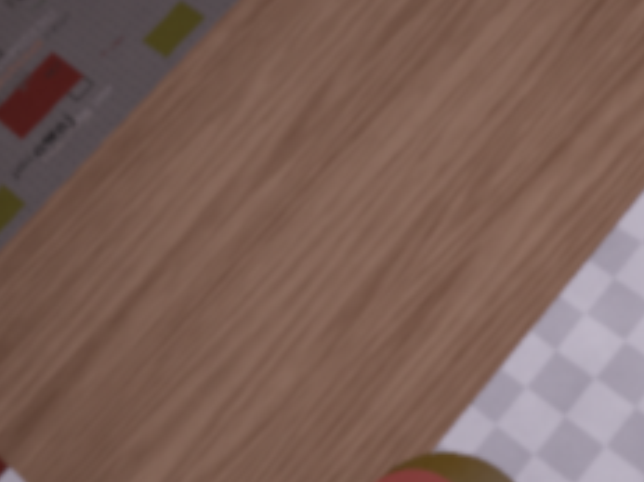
**Question:** Give me the depth of the point at (352, 352).
a) 195 mm
b) 105 mm
c) 363 mm
**Answer:** c

**Question:** Measure how far the point at (539, 112) and the point at (408, 374) are from each other.
a) 36 mm
b) 70 mm
c) 135 mm
**Answer:** c

**Question:** The point at (121, 419) from the point at (556, 388), distance?
a) 127 mm
b) 191 mm
**Answer:** b

**Question:** Straight-line distance, the point at (363, 282) to the point at (352, 352)?
a) 32 mm
b) 8 mm
c) 16 mm
d) 4 mm
**Answer:** a

